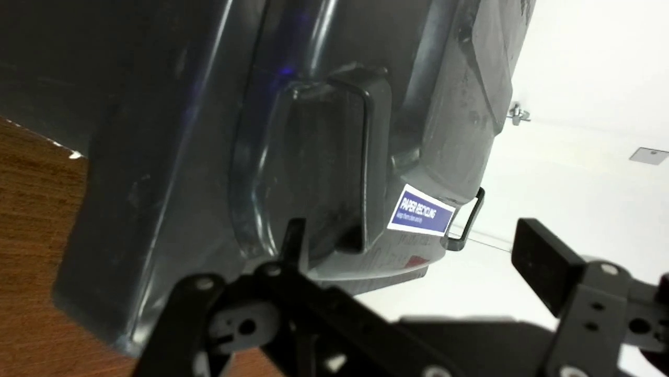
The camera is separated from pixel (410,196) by 28.6 cm.
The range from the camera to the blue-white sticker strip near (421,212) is 32.5 cm.
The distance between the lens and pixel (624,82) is 141.8 cm.
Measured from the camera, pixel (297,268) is 12.4 cm away.
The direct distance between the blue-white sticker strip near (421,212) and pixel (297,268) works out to 21.9 cm.
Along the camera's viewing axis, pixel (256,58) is 17.4 cm out.
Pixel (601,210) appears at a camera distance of 217.5 cm.
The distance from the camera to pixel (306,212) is 21.1 cm.
